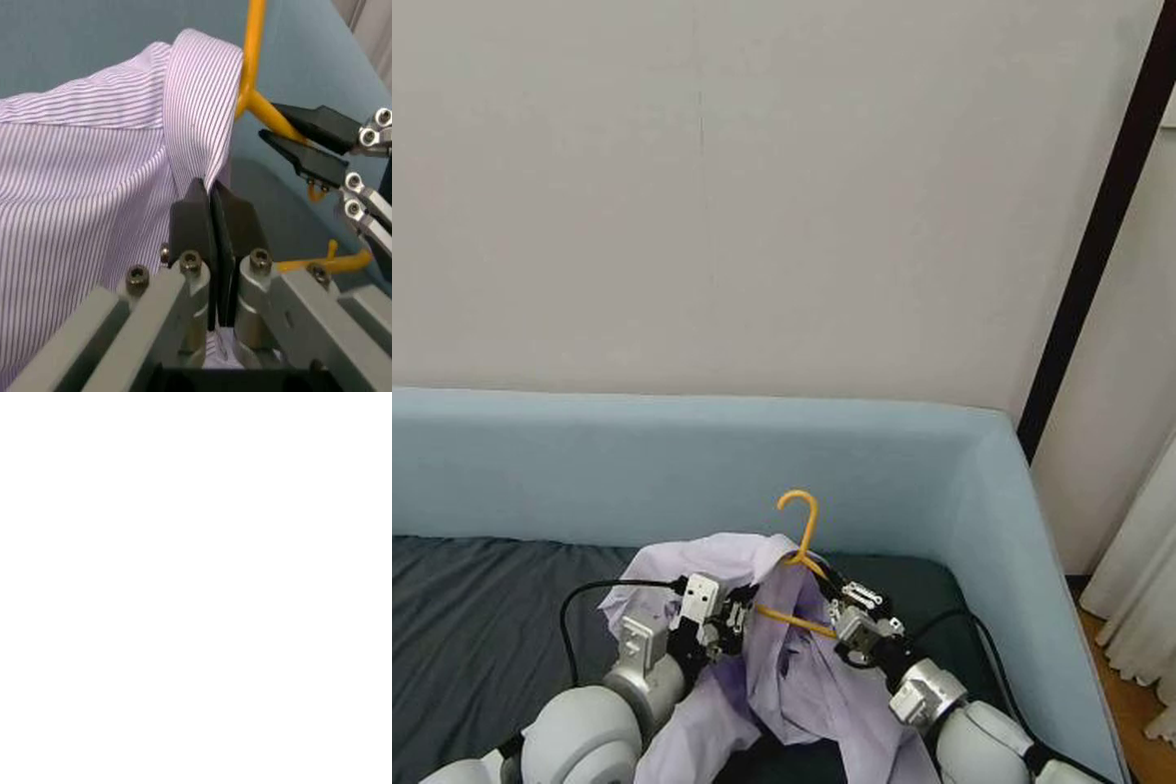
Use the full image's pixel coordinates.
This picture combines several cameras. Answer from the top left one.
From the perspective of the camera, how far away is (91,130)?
152 millimetres

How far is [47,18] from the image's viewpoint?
426 millimetres

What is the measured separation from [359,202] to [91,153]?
0.169 meters

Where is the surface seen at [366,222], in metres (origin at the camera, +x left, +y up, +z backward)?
(-0.108, -0.012, -0.172)

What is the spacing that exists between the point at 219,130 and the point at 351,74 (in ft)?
1.683

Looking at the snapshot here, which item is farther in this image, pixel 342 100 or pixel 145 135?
pixel 342 100

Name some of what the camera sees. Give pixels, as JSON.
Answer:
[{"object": "shirt", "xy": [43, 204]}]

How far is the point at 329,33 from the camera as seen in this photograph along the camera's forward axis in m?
0.558

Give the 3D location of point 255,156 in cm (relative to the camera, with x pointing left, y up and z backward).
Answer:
(-17.3, 8.6, -79.0)

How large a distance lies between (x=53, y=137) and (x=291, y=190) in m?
0.659

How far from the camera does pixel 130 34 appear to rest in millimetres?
500

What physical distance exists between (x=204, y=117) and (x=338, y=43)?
0.528 meters

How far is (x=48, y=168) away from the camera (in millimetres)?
145

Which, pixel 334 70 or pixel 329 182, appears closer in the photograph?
pixel 329 182

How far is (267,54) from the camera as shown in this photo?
0.661 m

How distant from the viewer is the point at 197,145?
0.152 meters

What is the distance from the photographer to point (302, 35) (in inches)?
23.42

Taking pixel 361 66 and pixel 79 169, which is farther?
pixel 361 66
